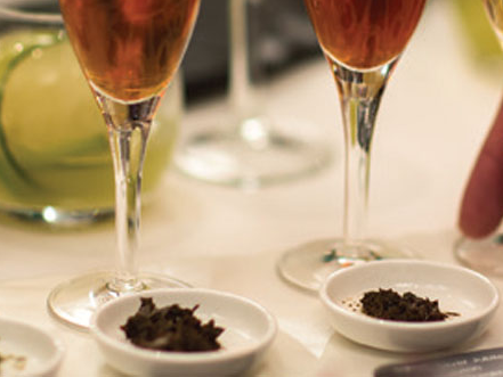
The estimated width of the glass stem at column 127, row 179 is 0.9 centimeters.
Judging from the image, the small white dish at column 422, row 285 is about 6.4 centimeters long.
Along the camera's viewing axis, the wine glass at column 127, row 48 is 65.4 centimeters out.
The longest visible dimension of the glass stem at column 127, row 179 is 6.8 centimeters.
